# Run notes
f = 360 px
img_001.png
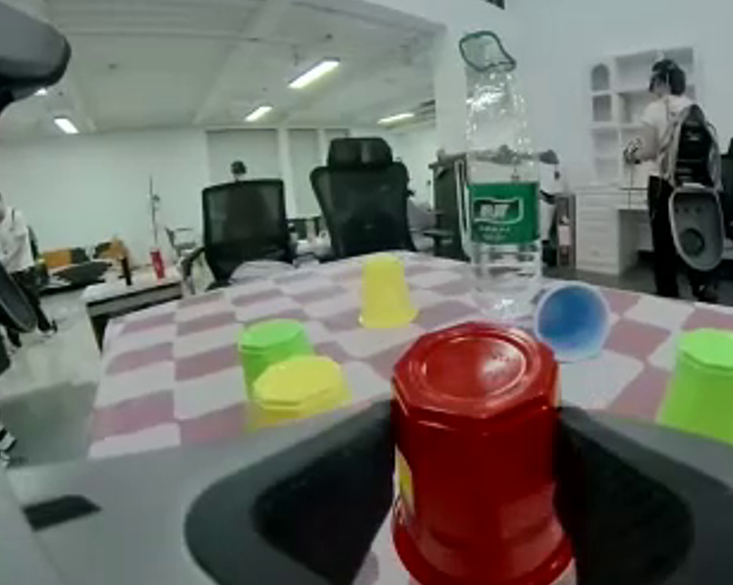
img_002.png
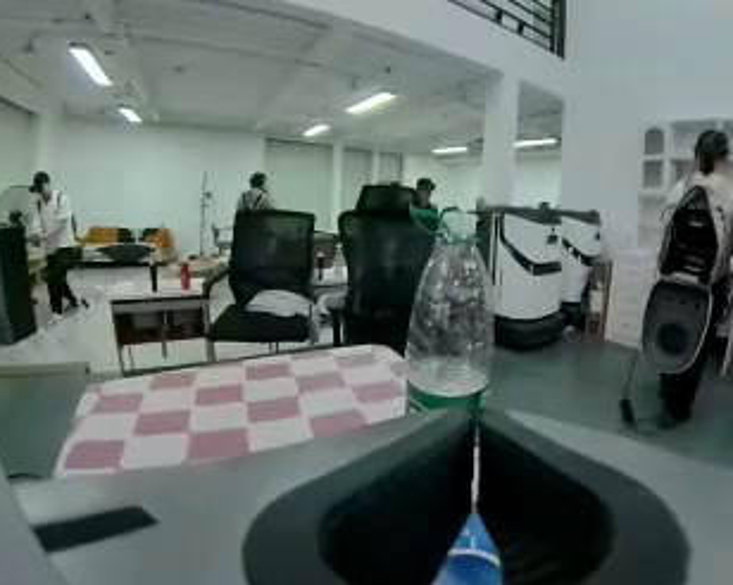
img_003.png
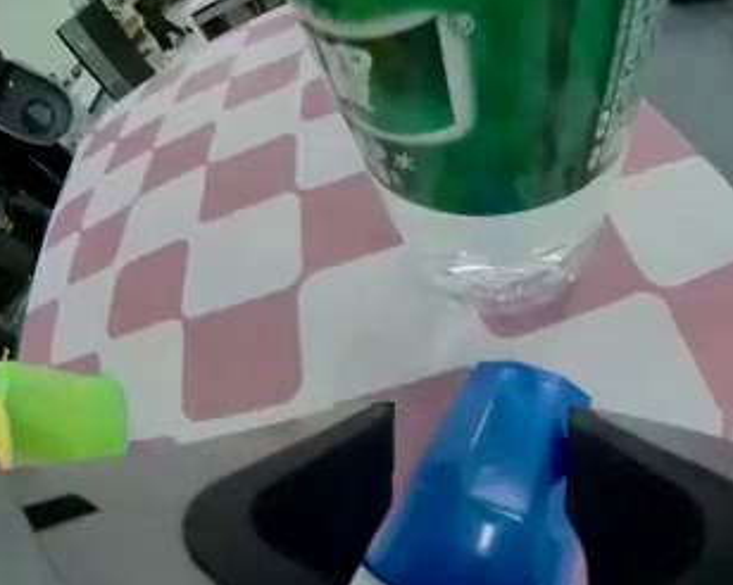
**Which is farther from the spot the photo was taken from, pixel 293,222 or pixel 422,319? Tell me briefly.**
pixel 293,222

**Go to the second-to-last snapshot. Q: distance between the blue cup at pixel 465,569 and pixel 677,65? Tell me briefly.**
Roughly 3.58 m.

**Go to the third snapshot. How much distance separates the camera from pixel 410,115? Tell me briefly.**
Roughly 0.07 m.

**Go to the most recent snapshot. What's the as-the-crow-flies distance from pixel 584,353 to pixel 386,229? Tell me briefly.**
Estimated: 0.13 m.

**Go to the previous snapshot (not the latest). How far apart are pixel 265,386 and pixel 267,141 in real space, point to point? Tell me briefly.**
Around 6.76 m.

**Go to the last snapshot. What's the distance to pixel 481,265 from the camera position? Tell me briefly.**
0.11 m, roughly.

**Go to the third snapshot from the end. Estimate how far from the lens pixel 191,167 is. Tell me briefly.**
I'd estimate 6.24 m.

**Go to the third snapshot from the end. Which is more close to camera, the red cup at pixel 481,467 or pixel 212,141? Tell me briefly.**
The closer one is the red cup at pixel 481,467.

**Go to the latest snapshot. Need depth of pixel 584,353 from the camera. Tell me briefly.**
0.14 m or so.

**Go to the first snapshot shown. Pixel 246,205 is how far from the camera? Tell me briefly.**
2.10 m.

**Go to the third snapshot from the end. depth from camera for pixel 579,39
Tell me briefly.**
2.40 m from the camera.

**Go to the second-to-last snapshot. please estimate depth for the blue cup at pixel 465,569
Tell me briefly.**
0.27 m or so.

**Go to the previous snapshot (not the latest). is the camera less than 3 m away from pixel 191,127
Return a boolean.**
false

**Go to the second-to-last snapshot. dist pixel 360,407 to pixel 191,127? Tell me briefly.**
About 7.08 m apart.

